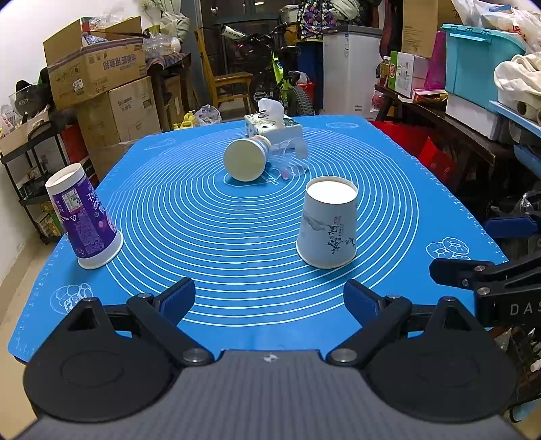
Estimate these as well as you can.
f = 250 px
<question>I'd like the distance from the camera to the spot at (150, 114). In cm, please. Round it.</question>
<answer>About 116 cm.</answer>
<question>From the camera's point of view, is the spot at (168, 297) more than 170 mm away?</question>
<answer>No.</answer>
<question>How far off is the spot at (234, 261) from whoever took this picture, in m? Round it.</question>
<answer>Its depth is about 0.28 m.</answer>
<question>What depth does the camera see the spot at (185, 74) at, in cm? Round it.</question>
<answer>I'd say 165 cm.</answer>
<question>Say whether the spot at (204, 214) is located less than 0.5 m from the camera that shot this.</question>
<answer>Yes.</answer>
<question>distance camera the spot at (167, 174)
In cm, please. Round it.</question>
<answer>The camera is 46 cm from the spot at (167, 174).</answer>
